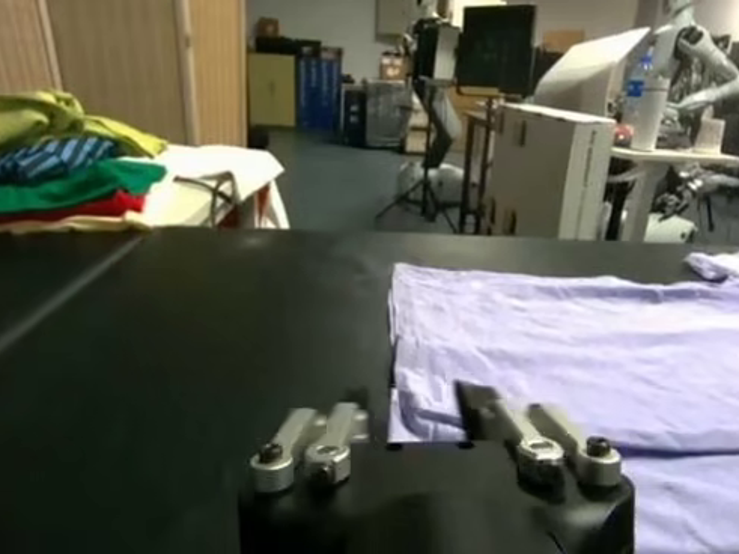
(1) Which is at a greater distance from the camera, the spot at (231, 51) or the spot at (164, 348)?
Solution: the spot at (231, 51)
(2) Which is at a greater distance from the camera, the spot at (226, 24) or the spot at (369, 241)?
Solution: the spot at (226, 24)
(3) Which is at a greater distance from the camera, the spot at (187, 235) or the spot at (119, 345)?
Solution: the spot at (187, 235)
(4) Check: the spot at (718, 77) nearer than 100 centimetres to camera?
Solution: no
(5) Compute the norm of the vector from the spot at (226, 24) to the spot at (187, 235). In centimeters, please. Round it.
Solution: 196 centimetres
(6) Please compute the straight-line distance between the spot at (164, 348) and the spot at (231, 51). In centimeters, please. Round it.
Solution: 224 centimetres
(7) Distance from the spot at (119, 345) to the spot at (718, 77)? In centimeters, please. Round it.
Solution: 300 centimetres
